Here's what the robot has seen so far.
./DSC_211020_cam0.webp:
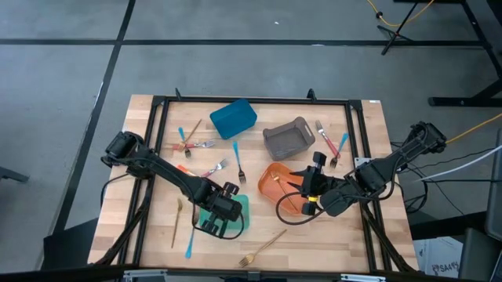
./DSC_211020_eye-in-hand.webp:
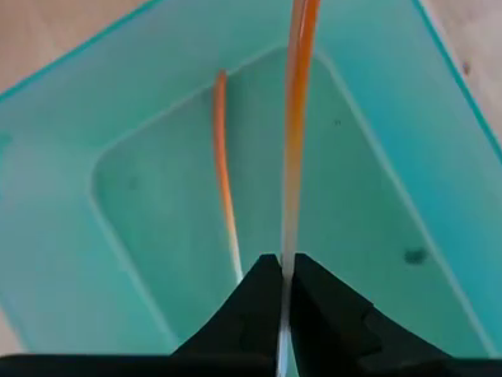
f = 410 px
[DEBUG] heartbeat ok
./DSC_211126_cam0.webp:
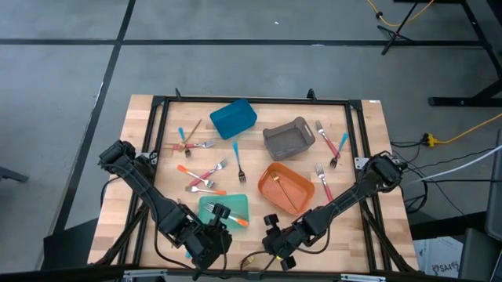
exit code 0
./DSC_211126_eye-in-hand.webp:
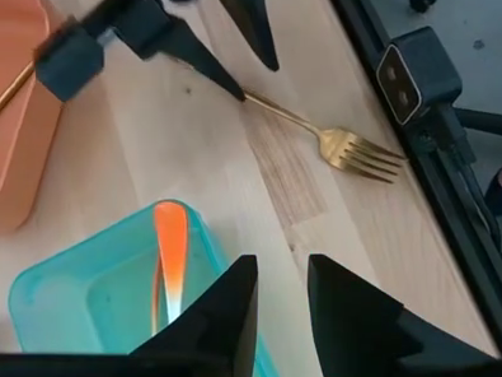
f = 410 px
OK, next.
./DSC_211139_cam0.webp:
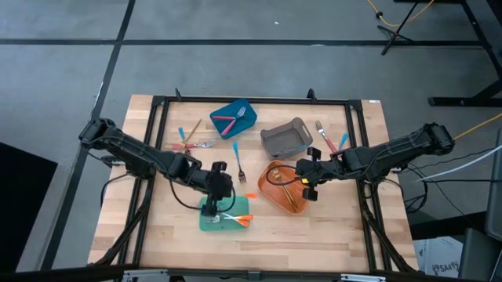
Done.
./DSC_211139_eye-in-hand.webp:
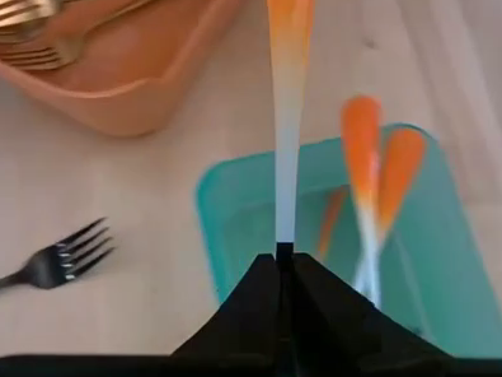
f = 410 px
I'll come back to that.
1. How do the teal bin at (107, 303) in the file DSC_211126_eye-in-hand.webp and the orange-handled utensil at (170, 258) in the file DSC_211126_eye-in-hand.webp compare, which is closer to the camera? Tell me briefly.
Looks like the orange-handled utensil.
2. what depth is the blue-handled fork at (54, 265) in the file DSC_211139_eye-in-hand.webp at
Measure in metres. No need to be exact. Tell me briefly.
Approximately 0.24m.
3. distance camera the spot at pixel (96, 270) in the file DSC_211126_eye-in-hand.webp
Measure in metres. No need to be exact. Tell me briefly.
About 0.29m.
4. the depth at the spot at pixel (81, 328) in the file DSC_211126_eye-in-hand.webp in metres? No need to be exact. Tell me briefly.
Its depth is about 0.29m.
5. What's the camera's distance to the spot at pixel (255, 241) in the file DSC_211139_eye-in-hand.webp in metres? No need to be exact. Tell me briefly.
0.26m or so.
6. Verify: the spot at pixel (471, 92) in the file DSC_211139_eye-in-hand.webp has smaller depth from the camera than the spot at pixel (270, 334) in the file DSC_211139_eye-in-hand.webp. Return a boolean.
False
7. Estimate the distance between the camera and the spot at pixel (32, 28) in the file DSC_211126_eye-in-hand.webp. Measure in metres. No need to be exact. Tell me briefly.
Roughly 0.35m.
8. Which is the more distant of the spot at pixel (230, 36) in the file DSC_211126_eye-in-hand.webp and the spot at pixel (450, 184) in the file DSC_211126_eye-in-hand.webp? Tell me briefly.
The spot at pixel (230, 36) in the file DSC_211126_eye-in-hand.webp.
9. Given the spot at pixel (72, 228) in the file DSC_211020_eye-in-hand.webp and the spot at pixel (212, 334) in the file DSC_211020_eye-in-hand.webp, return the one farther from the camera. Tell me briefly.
Farther: the spot at pixel (72, 228) in the file DSC_211020_eye-in-hand.webp
